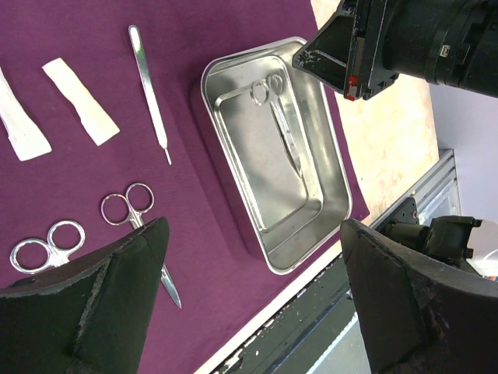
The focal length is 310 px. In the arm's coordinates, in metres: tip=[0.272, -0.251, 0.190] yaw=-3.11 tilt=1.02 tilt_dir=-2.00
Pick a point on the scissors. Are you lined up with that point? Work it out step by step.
Scissors: pixel (134, 217)
Spot straight below the gripper: (151, 206)
Offset right in the picture ≈ -0.016 m
Offset up in the picture ≈ -0.009 m
Picture right, in the arm's axes = (cos(yaw), sin(yaw)) = (cos(-3.11), sin(-3.11)) = (-1.000, -0.032)
Picture up, in the arm's axes = (-sin(yaw), cos(yaw)) = (0.032, -1.000)
Move = offset right × picture right + offset up × picture up = -0.016 × (-1.000, -0.032) + (-0.009) × (0.032, -1.000) = (0.016, 0.010) m
New position = tip + move = (0.272, -0.251) + (0.016, 0.010) = (0.288, -0.241) m
Distance to move = √(0.016² + 0.010²) = 0.019 m
Lined up (within 0.02 m)? 0.019 < 0.02, so yes
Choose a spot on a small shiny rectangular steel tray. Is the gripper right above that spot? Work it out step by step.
Small shiny rectangular steel tray: pixel (267, 107)
Spot straight below the gripper: (151, 206)
Offset right in the picture ≈ 0.140 m
Offset up in the picture ≈ 0.115 m
Picture right, in the arm's axes = (cos(yaw), sin(yaw)) = (cos(-3.11), sin(-3.11)) = (-1.000, -0.032)
Picture up, in the arm's axes = (-sin(yaw), cos(yaw)) = (0.032, -1.000)
Move = offset right × picture right + offset up × picture up = 0.140 × (-1.000, -0.032) + 0.115 × (0.032, -1.000) = (-0.136, -0.119) m
New position = tip + move = (0.272, -0.251) + (-0.136, -0.119) = (0.136, -0.370) m
Distance to move = √((-0.136)² + (-0.119)²) = 0.181 m
Lined up (within 0.02 m)? 0.181 ≥ 0.02, so no
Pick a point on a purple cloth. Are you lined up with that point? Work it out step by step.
Purple cloth: pixel (226, 286)
Spot straight below the gripper: (151, 206)
Offset right in the picture ≈ 0.088 m
Offset up in the picture ≈ -0.097 m
Picture right, in the arm's axes = (cos(yaw), sin(yaw)) = (cos(-3.11), sin(-3.11)) = (-1.000, -0.032)
Picture up, in the arm's axes = (-sin(yaw), cos(yaw)) = (0.032, -1.000)
Move = offset right × picture right + offset up × picture up = 0.088 × (-1.000, -0.032) + (-0.097) × (0.032, -1.000) = (-0.091, 0.094) m
New position = tip + move = (0.272, -0.251) + (-0.091, 0.094) = (0.181, -0.157) m
Distance to move = √((-0.091)² + 0.094²) = 0.131 m
Lined up (within 0.02 m)? 0.131 ≥ 0.02, so no
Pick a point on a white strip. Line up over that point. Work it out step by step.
White strip: pixel (101, 128)
Spot straight below the gripper: (151, 206)
Offset right in the picture ≈ -0.045 m
Offset up in the picture ≈ 0.070 m
Picture right, in the arm's axes = (cos(yaw), sin(yaw)) = (cos(-3.11), sin(-3.11)) = (-1.000, -0.032)
Picture up, in the arm's axes = (-sin(yaw), cos(yaw)) = (0.032, -1.000)
Move = offset right × picture right + offset up × picture up = -0.045 × (-1.000, -0.032) + 0.070 × (0.032, -1.000) = (0.047, -0.069) m
New position = tip + move = (0.272, -0.251) + (0.047, -0.069) = (0.319, -0.320) m
Distance to move = √(0.047² + (-0.069)²) = 0.083 m
Lined up to begin with (within 0.02 m)? 0.083 ≥ 0.02, so no
